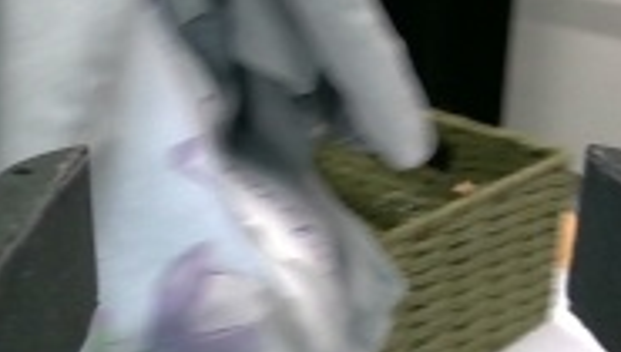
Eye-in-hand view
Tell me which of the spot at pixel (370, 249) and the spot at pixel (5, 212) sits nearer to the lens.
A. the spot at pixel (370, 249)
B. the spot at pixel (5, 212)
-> B.
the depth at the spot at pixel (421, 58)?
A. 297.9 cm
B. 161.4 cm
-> B.
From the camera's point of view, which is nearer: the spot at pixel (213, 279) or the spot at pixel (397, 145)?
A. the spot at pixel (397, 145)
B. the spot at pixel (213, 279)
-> B.
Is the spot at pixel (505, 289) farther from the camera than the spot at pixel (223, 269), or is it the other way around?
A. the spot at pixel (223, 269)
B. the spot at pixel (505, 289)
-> B.
